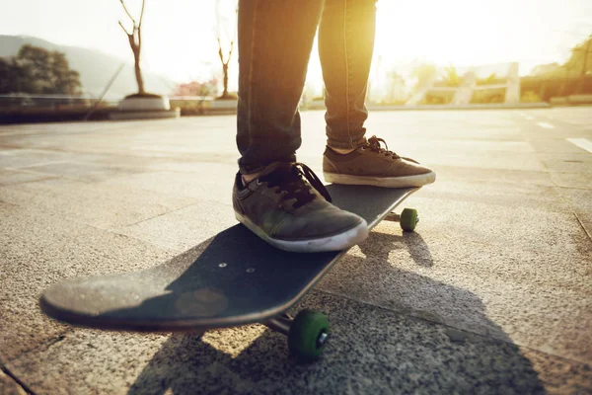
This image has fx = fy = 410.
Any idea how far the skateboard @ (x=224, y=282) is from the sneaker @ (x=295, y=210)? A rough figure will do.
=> 197 mm.
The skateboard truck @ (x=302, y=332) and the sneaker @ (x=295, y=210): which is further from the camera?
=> The sneaker.
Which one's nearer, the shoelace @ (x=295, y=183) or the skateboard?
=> The skateboard.
